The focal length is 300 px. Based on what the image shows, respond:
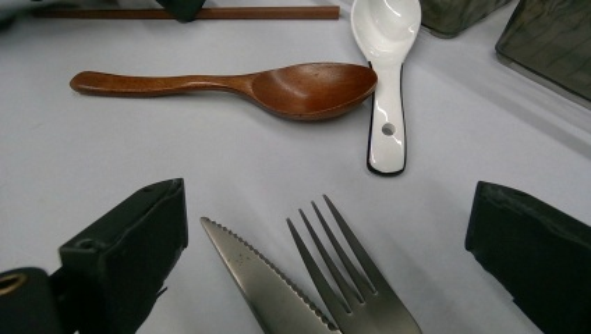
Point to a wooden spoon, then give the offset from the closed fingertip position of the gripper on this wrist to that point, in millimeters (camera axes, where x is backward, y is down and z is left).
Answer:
(279,86), offset (-46, -48, 17)

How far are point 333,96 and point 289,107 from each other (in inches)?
0.90

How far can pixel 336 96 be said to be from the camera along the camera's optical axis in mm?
150

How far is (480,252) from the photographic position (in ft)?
0.259

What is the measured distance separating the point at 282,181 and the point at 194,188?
0.041 m

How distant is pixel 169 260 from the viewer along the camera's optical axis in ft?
0.240

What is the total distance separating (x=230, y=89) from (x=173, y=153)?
1.81 inches

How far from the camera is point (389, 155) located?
0.139 m

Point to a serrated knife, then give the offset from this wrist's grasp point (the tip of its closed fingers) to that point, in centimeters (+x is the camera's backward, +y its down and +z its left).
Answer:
[258, 277], offset (-0.2, 3.5, 2.3)

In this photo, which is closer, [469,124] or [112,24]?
[469,124]

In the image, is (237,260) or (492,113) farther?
(492,113)

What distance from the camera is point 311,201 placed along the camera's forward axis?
13.3 centimetres

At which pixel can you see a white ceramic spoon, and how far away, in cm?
(385, 68), 16.3 cm

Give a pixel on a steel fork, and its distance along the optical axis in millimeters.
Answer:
(377, 313), 105 millimeters

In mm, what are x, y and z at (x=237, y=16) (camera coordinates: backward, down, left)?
(-223, -112, 42)

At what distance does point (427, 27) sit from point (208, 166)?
0.163 metres

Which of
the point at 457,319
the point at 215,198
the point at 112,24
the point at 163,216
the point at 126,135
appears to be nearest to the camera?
the point at 163,216

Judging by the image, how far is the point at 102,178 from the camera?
150mm

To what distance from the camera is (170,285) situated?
117 mm

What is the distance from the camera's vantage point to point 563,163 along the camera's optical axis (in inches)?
5.29

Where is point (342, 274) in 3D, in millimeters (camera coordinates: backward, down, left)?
(-114, 41, -18)
